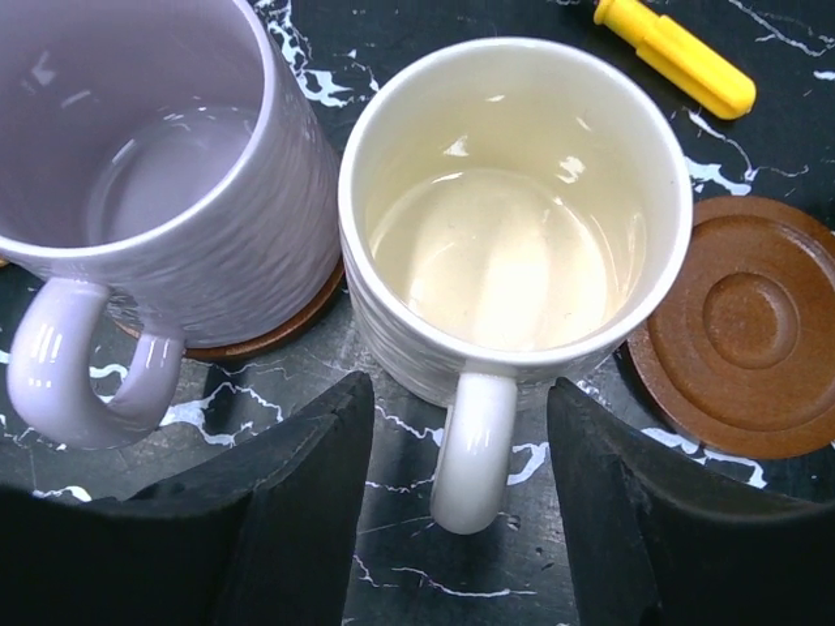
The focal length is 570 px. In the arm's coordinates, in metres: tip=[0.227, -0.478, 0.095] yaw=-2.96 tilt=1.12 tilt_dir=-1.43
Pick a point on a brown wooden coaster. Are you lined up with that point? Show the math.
Brown wooden coaster: at (756, 348)
Where the gripper would land if it went straight down: (458, 385)
Gap right in the picture: about 0.127 m
Gap up in the picture: about 0.025 m
Picture right, in the arm's axes = (cos(yaw), sin(yaw)) = (cos(-2.96), sin(-2.96)) = (-0.984, -0.181)
Picture up, in the arm's axes = (-sin(yaw), cos(yaw)) = (0.181, -0.984)
Move = gap right * picture right + gap up * picture up = 0.127 * (-0.984, -0.181) + 0.025 * (0.181, -0.984) = (-0.120, -0.048) m
New position = tip + move = (0.227, -0.478) + (-0.120, -0.048) = (0.107, -0.526) m
Length of the move = sqrt((-0.120)^2 + (-0.048)^2) = 0.129 m
Lined up (within 0.02 m)? 0.129 >= 0.02, so no
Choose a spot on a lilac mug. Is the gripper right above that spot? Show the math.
Lilac mug: at (133, 163)
Where the gripper would land if it went straight down: (458, 385)
Gap right in the picture: about -0.122 m
Gap up in the picture: about 0.092 m
Picture right, in the arm's axes = (cos(yaw), sin(yaw)) = (cos(-2.96), sin(-2.96)) = (-0.984, -0.181)
Picture up, in the arm's axes = (-sin(yaw), cos(yaw)) = (0.181, -0.984)
Move = gap right * picture right + gap up * picture up = -0.122 * (-0.984, -0.181) + 0.092 * (0.181, -0.984) = (0.137, -0.068) m
New position = tip + move = (0.227, -0.478) + (0.137, -0.068) = (0.364, -0.546) m
Length of the move = sqrt(0.137^2 + (-0.068)^2) = 0.153 m
Lined up (within 0.02 m)? 0.153 >= 0.02, so no
